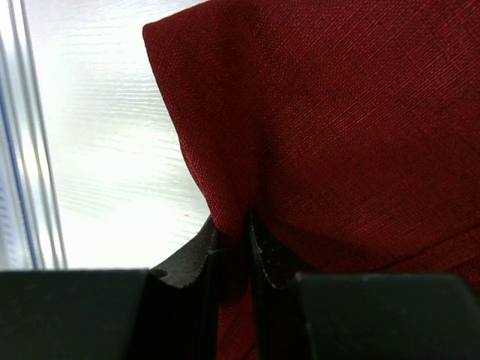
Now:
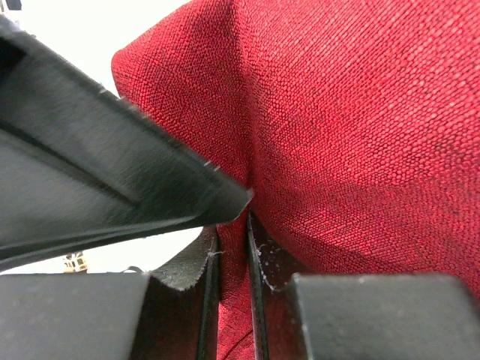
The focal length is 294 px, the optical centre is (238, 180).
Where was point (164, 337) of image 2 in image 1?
on the gripper
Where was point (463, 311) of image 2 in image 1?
on the gripper
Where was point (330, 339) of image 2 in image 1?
on the gripper
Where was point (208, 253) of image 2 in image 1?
on the gripper
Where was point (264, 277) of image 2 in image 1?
on the gripper
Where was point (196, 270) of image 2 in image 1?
on the gripper
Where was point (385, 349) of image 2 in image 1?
on the gripper
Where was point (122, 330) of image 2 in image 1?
on the gripper
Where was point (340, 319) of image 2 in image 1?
on the gripper
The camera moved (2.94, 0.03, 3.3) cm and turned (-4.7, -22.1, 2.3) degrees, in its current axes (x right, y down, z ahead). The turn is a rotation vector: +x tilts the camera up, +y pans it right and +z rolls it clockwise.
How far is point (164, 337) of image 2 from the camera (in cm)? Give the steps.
Same point in image 1: it moves with the camera, so can't triangulate
Depth ~ 4.3 cm
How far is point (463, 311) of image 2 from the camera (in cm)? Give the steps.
Same point in image 1: it moves with the camera, so can't triangulate
Depth ~ 3.2 cm
